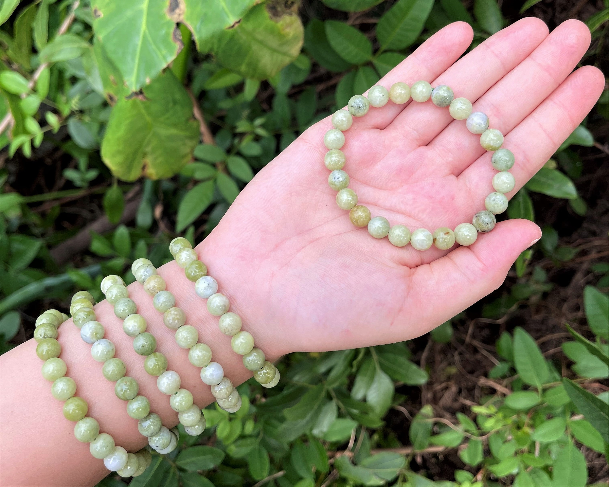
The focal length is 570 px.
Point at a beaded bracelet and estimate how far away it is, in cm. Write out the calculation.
Location: (457, 114)
Opposite edges: (329, 130), (506, 203)
Size in pixels = sqrt((506 - 329)**2 + (203 - 130)**2) = 191 px
Physical size ~ 7.8 cm
Depth = focal length * physical size / size in pixels = 570 * 7.8 / 191 = 23.3 cm
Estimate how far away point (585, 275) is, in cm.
31.7
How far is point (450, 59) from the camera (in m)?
0.246
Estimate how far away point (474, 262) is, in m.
0.207
